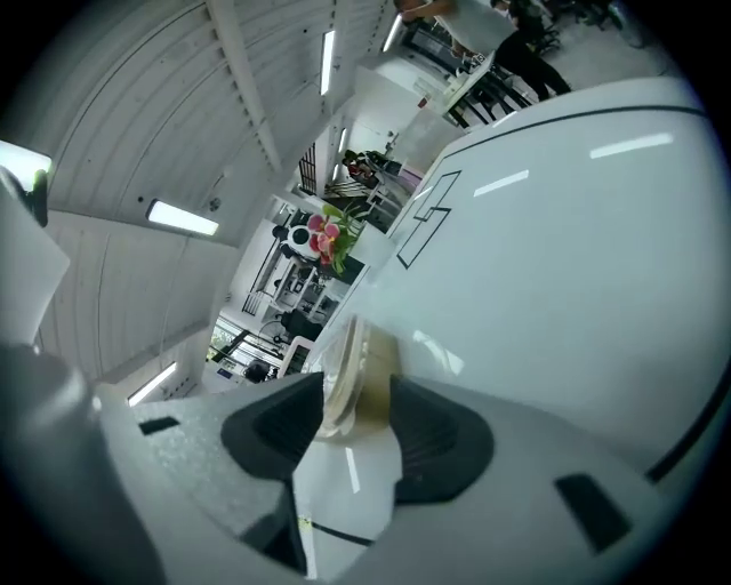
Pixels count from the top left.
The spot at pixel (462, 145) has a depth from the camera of 0.225 metres.
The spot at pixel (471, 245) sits 0.131 metres from the camera.
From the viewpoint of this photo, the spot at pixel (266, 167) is 2.791 metres away.
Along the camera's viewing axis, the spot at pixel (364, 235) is 0.269 metres out.
